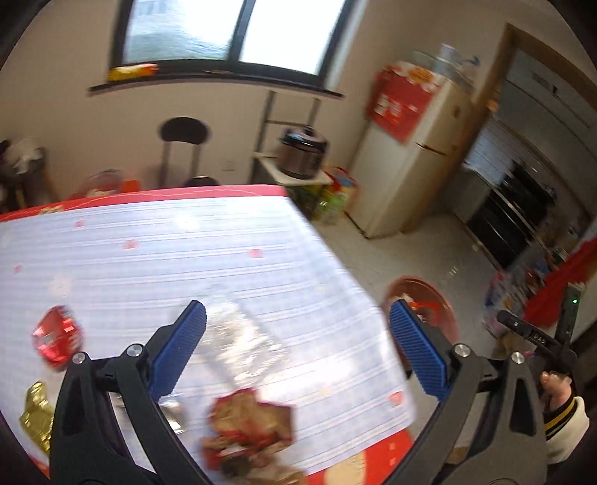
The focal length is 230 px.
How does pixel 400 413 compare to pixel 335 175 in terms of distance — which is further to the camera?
pixel 335 175

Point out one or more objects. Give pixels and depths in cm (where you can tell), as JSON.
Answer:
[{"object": "blown-out window", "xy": [223, 29]}, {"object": "striped tablecloth-covered table", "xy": [186, 261], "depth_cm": 39.6}]

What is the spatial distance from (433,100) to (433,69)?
0.835 feet

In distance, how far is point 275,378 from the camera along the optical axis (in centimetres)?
29.7

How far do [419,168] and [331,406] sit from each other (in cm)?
154.7

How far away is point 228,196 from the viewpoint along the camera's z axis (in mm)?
559

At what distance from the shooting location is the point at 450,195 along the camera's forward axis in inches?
94.25

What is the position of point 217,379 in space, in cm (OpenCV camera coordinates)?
(-11.7, 20.2, 27.1)

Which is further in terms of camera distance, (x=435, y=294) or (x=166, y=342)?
(x=435, y=294)

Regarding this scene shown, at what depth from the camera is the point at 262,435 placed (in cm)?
19.6

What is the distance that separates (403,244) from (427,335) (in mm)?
2059

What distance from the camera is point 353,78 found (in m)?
1.313

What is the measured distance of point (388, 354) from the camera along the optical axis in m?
0.330

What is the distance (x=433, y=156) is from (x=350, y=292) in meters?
1.450

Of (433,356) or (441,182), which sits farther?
(441,182)

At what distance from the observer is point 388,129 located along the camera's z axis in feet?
4.575

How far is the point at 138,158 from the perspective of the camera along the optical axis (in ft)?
3.388

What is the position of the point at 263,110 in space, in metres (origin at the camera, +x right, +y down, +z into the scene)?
(-0.214, -0.795, 1.249)
